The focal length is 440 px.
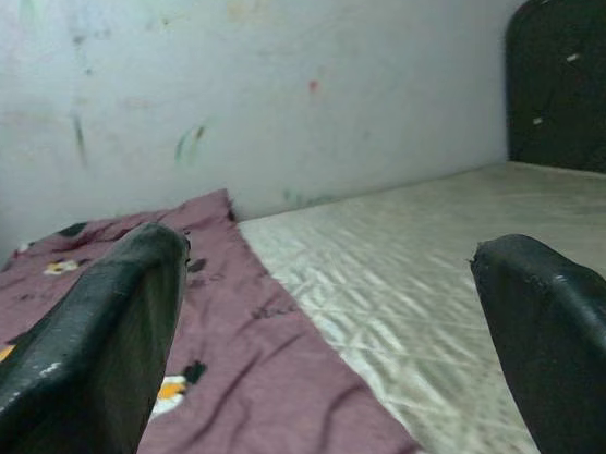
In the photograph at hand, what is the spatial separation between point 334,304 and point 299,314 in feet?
0.25

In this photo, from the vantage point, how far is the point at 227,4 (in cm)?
134.0

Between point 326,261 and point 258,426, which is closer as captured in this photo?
point 258,426

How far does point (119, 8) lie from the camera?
1.27 meters

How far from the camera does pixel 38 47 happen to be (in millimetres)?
1236

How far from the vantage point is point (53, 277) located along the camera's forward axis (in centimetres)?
109.7

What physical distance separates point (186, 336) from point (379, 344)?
0.32m

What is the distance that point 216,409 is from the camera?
547mm

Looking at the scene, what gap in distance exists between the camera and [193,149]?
1.40 metres

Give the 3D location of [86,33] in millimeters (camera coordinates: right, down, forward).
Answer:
(-618, -554, 1259)

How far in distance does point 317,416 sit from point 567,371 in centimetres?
44.6

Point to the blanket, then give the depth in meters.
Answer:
(220, 385), 0.593 meters

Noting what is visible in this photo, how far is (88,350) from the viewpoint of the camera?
0.06 meters

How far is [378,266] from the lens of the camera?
3.053 feet

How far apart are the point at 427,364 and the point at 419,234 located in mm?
532

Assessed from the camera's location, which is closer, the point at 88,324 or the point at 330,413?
the point at 88,324

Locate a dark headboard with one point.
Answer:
[580, 69]

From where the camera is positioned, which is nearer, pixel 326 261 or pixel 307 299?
pixel 307 299

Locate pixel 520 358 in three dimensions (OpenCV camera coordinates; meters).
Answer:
(0.041, 0.025, 0.085)
